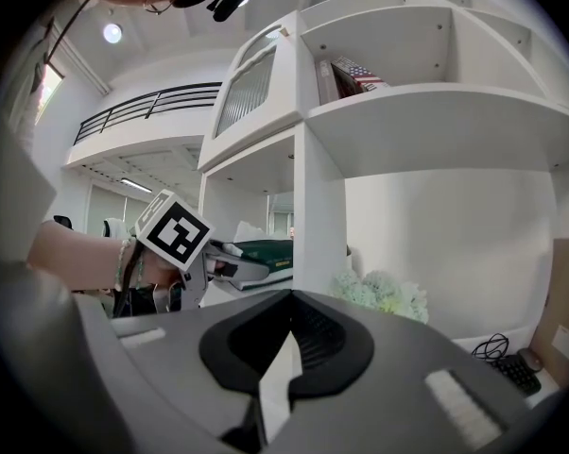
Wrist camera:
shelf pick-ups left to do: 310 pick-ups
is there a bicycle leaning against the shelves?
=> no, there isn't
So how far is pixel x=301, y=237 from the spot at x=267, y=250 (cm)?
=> approx 11 centimeters
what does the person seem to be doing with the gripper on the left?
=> they seem to be using it to handle a dark green item at the shelf.
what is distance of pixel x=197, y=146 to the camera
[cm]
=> The depth is 219 centimeters.
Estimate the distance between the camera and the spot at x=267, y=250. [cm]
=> About 24 centimeters.
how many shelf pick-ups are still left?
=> there are 310 pick-ups left to do.
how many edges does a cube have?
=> a cube has 12 edges.
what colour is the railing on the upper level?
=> the railing is black.
